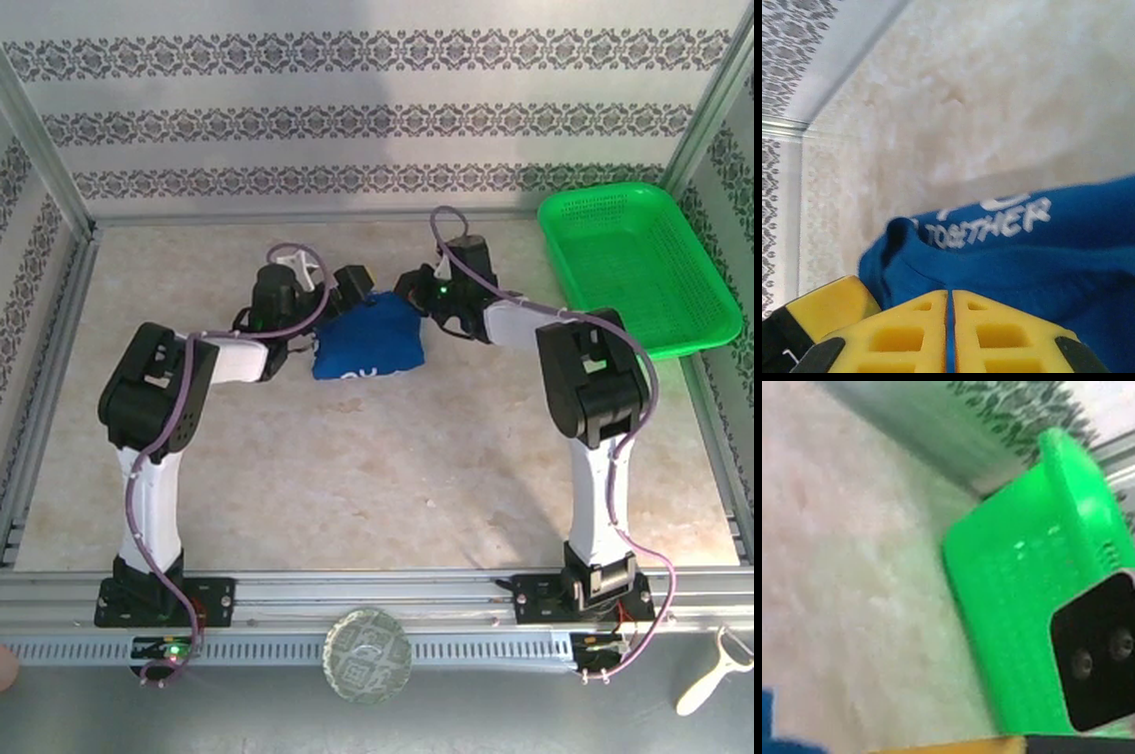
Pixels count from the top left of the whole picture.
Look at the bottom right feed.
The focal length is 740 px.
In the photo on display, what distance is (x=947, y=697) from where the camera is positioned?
1.418 ft

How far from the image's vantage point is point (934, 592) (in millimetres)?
474

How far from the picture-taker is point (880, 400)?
0.521 meters

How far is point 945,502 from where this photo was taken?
565 millimetres

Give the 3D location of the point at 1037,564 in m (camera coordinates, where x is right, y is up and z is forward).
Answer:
(0.053, 0.001, 0.465)

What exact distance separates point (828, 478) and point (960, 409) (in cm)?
22.9

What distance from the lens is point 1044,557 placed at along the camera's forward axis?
46.1 centimetres

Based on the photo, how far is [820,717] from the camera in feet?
0.977

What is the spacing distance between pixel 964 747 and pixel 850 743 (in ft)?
0.542

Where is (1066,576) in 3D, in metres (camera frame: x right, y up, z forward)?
(0.069, -0.006, 0.453)

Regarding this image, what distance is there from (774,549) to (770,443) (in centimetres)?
6.1

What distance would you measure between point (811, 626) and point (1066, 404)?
1.276 ft

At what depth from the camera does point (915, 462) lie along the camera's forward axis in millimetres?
534

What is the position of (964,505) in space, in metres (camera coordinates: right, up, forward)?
(0.011, 0.050, 0.606)

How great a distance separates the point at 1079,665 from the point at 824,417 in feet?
0.797

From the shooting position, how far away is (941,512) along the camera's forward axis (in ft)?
1.797

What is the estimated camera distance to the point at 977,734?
0.452 meters
